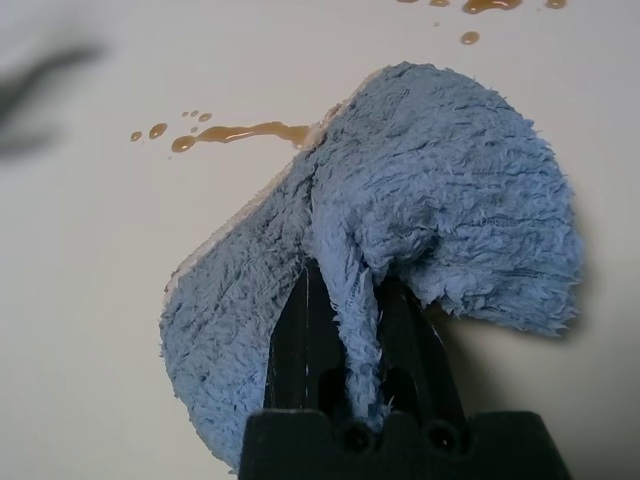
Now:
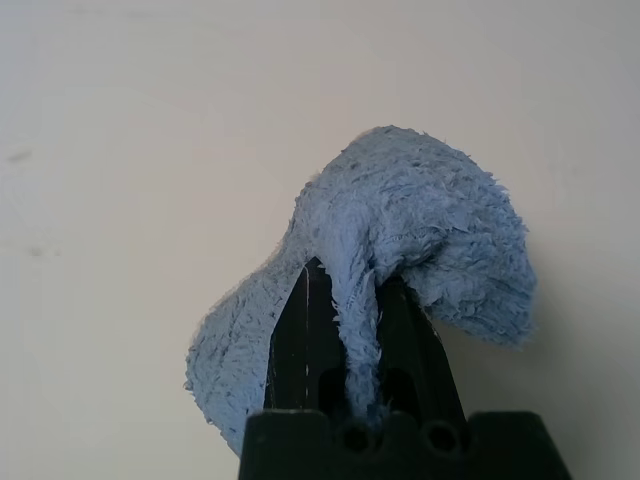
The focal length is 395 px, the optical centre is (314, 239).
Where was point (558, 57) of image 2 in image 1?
out of view
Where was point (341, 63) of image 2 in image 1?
out of view
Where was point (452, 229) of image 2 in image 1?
moved
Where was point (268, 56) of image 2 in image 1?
out of view
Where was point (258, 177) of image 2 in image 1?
out of view
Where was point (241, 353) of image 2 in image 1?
moved
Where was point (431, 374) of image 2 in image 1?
on the gripper
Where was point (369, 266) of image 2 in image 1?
moved
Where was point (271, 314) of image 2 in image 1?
moved
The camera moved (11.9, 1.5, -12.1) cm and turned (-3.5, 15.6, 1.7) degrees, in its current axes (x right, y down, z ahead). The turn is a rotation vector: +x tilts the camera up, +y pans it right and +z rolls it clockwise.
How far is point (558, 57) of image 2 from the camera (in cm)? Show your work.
Match in image 1: out of view, so can't triangulate
Estimated depth ~ 23.3 cm
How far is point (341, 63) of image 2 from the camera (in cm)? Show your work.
Match in image 1: out of view, so can't triangulate
Estimated depth ~ 25.9 cm
